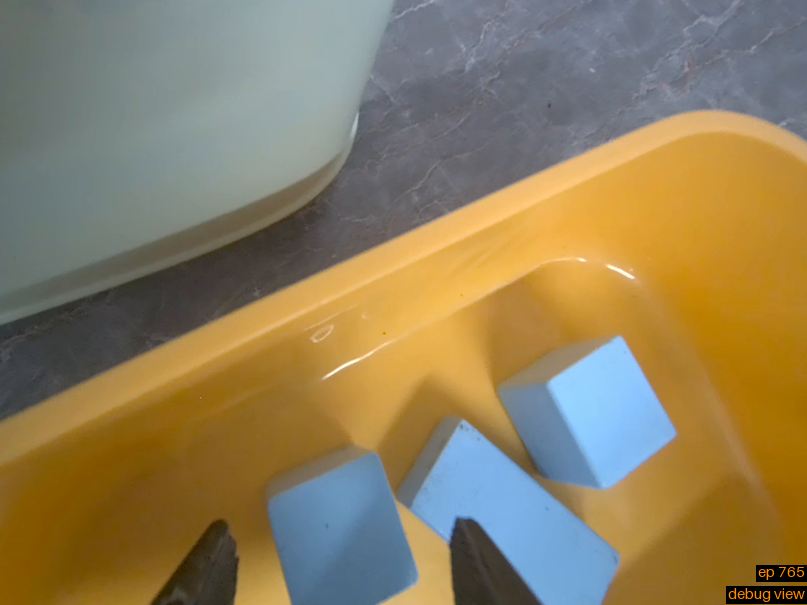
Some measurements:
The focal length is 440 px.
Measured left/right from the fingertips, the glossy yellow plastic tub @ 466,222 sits 0.025 meters to the right.
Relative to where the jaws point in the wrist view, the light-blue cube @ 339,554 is 0.012 meters down.
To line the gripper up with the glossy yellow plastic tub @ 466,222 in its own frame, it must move 0.057 meters up.
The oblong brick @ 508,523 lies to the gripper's right.
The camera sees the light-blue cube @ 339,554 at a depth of 0.103 meters.
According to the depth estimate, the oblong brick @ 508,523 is 0.125 meters from the camera.
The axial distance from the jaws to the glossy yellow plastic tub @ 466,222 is 0.022 meters.
